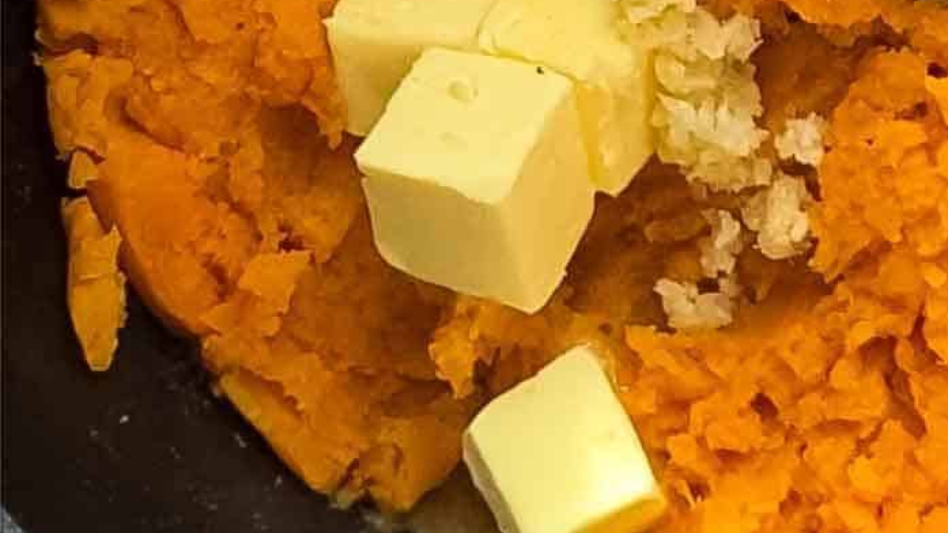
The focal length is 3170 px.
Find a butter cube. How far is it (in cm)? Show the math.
Pixel: (479, 178)
Edges: (445, 50), (521, 312)
Size in the image = sqrt((521 - 445)^2 + (312 - 50)^2) = 273 px
Real size ≈ 4.1 cm
Distance from the camera = focal length * real size / size in the image = 3170 * 4.1 / 273 = 47.6 cm
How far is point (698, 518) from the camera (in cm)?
49.4
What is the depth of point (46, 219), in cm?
49.4
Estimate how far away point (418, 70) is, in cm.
48.1
